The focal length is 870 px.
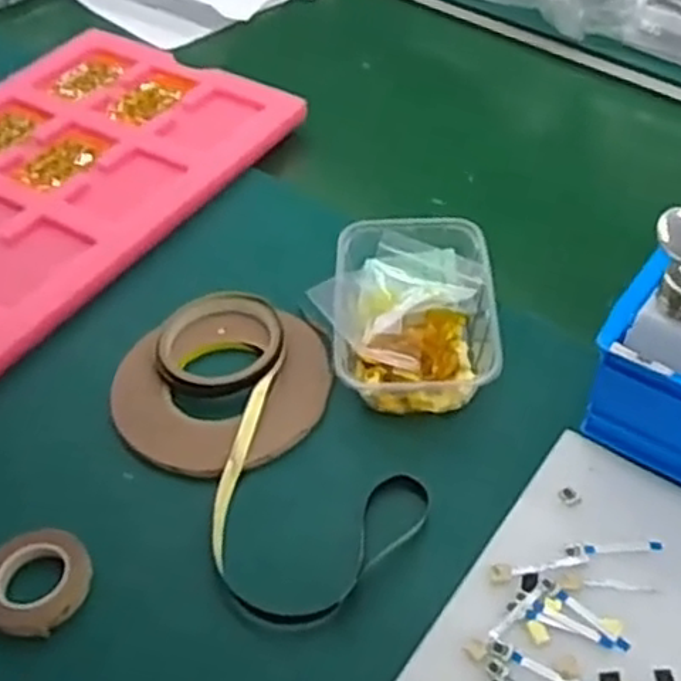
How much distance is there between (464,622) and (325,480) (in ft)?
0.447

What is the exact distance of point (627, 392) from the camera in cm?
54.5

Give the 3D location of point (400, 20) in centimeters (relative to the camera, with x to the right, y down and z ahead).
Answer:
(7.7, -40.6, 108.6)

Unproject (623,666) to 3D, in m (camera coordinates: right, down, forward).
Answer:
(0.159, 0.182, 0.481)

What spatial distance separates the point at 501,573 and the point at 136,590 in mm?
223

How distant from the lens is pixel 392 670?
0.493 m

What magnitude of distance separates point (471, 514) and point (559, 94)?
24.74 inches

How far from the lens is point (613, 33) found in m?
0.958

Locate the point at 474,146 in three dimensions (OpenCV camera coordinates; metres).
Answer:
(0.146, -0.210, 0.925)

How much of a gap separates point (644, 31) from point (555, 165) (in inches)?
7.25

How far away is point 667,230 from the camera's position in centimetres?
50.3

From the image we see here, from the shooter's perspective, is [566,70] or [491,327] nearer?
[491,327]

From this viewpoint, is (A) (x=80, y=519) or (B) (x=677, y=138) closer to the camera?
(A) (x=80, y=519)

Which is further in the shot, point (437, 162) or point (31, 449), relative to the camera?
point (437, 162)

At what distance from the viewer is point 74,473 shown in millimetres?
604

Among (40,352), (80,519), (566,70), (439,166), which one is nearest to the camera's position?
(80,519)

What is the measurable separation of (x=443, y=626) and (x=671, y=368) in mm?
204

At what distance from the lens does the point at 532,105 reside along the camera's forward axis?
38.65 inches

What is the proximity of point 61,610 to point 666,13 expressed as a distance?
2.681 feet

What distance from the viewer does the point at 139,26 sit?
118.4cm

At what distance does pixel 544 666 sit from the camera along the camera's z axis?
484 mm

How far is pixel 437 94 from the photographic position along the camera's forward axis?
96.2cm

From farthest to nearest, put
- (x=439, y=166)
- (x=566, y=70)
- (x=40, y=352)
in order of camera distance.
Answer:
1. (x=566, y=70)
2. (x=439, y=166)
3. (x=40, y=352)
